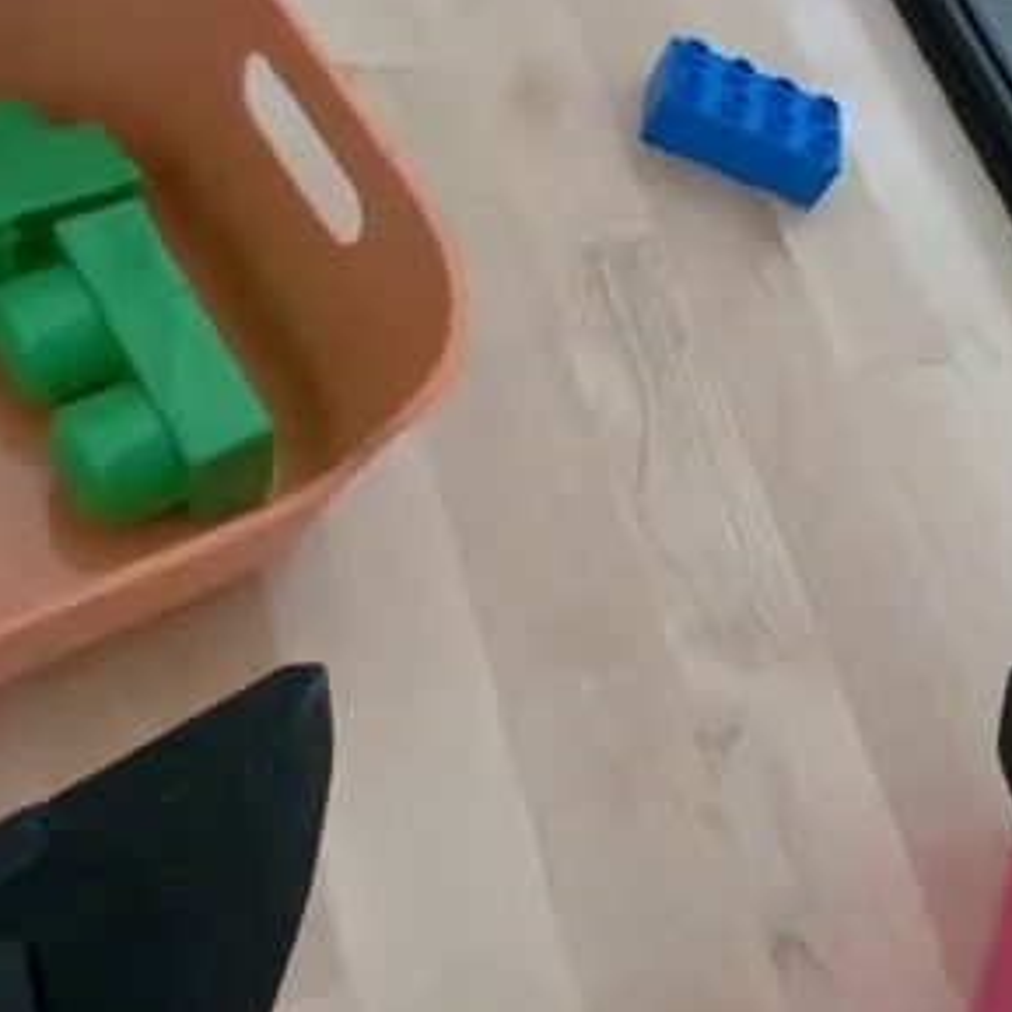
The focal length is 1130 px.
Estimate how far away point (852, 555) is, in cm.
31.3
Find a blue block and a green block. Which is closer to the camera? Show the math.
Blue block: at (737, 120), depth ≈ 35.4 cm
Green block: at (106, 337), depth ≈ 22.9 cm
Comparison: 22.9 < 35.4
Closer to the camera: green block
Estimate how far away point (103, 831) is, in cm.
7.0
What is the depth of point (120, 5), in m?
0.237
